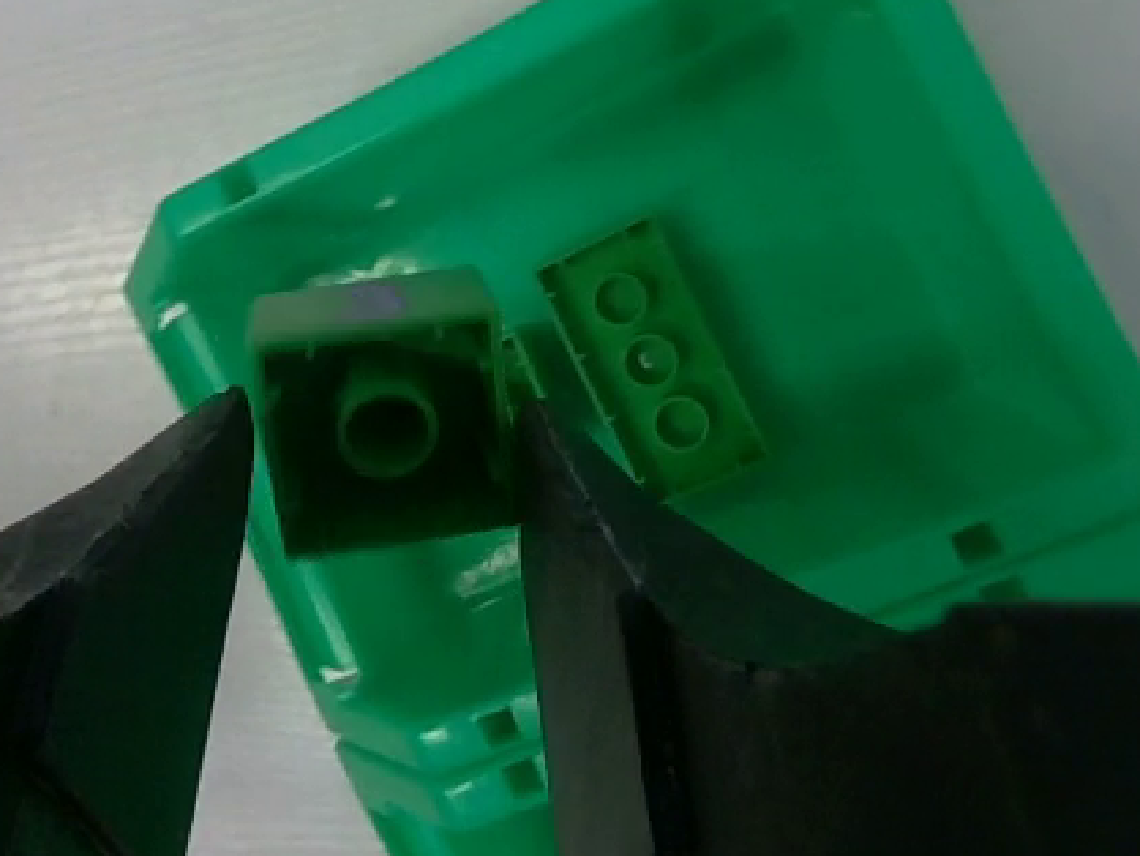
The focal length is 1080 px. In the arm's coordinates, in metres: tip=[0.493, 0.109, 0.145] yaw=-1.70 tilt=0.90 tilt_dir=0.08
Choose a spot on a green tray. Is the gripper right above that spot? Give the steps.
Green tray: at (901, 203)
Spot straight below the gripper: (379, 424)
Error right in the picture ≈ 0.086 m
Error up in the picture ≈ 0.038 m
Picture right, in the arm's axes = (cos(yaw), sin(yaw)) = (cos(-1.70), sin(-1.70)) = (-0.129, -0.992)
Picture up, in the arm's axes = (-sin(yaw), cos(yaw)) = (0.992, -0.129)
Move = error right × picture right + error up × picture up = 0.086 × (-0.129, -0.992) + 0.038 × (0.992, -0.129) = (0.027, -0.090) m
Target = tip + move = (0.493, 0.109) + (0.027, -0.090) = (0.520, 0.019) m
Distance to move = √(0.027² + (-0.090)²) = 0.094 m
Lined up (within 0.02 m)? 0.094 ≥ 0.02, so no
